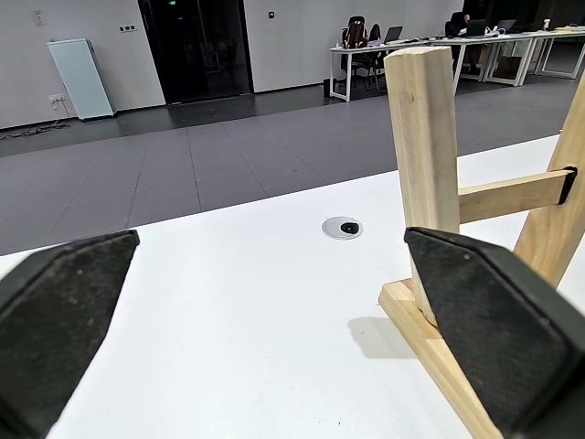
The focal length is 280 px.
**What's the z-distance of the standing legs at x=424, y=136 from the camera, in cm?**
Approx. 16.5 centimetres.

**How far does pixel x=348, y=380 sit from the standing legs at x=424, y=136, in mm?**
Approx. 202 millimetres.

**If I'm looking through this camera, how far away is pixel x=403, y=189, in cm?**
Approx. 20.4 centimetres.

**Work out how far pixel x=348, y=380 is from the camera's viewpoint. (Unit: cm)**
Approx. 23.9 centimetres.

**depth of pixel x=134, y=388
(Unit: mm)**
Approx. 249 millimetres.

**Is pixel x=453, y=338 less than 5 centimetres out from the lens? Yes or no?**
No.

